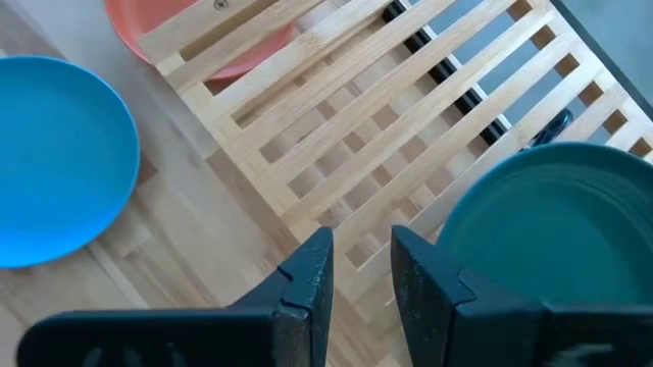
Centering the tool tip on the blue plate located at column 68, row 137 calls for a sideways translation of 11.0 inches left.
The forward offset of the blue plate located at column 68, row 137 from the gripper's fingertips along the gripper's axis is 9.2 inches.
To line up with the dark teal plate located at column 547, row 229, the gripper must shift right.
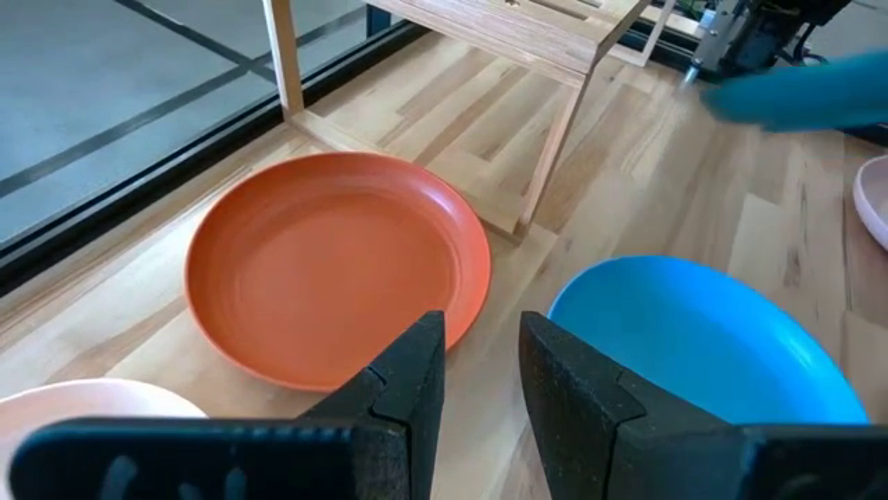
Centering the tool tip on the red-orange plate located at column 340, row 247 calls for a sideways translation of 3.5 inches left.
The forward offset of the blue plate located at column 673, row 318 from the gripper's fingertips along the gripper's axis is 7.7 inches.
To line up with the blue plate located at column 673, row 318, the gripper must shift right.
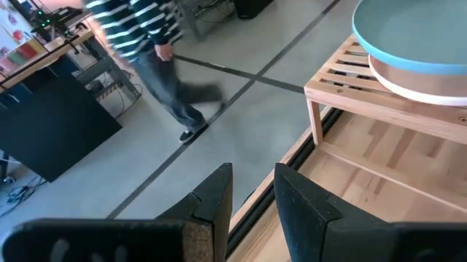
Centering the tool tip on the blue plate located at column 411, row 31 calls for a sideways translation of 8.1 inches right.
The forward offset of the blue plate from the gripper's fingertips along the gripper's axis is 8.5 inches.
